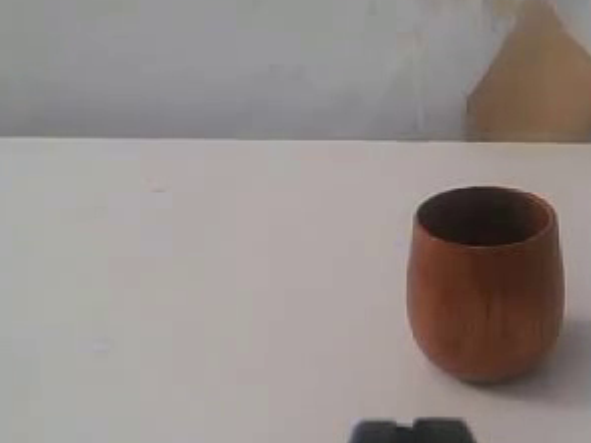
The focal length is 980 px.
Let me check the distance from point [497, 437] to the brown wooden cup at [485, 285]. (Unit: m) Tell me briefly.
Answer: Straight line: 0.065 meters.
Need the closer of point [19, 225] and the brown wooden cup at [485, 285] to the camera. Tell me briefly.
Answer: The brown wooden cup at [485, 285], I think.
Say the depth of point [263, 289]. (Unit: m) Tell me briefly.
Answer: About 0.560 meters from the camera.
